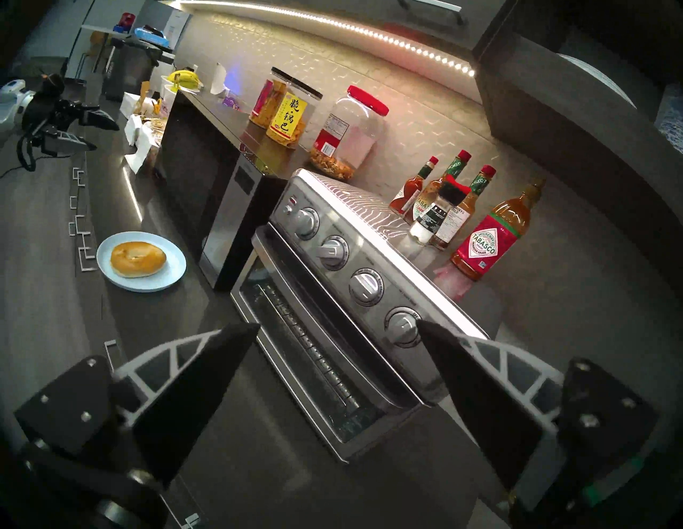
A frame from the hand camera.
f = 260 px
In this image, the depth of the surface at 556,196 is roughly 49.5 cm.
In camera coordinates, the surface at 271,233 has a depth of 44.2 cm.
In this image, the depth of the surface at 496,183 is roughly 56.7 cm.
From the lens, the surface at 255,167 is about 45.5 cm away.
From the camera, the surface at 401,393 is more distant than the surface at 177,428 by 23.9 cm.
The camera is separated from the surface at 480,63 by 30.0 cm.
